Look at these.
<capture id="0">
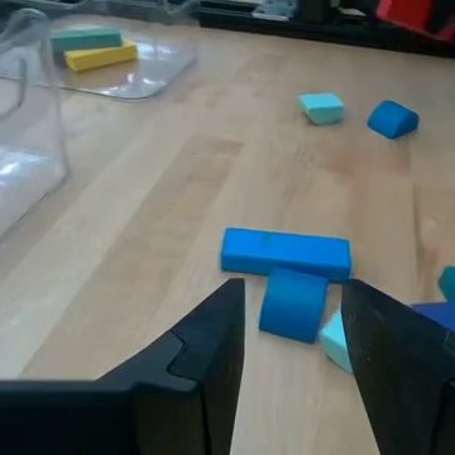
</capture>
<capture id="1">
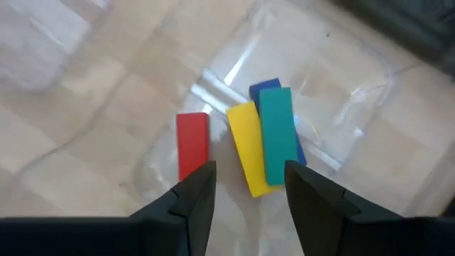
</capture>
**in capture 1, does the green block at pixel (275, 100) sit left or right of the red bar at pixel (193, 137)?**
Right.

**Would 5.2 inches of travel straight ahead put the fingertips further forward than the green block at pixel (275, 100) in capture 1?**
Yes.

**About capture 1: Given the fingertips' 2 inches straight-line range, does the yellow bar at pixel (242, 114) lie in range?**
No.

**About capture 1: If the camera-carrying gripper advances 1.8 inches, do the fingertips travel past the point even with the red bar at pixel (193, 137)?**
No.

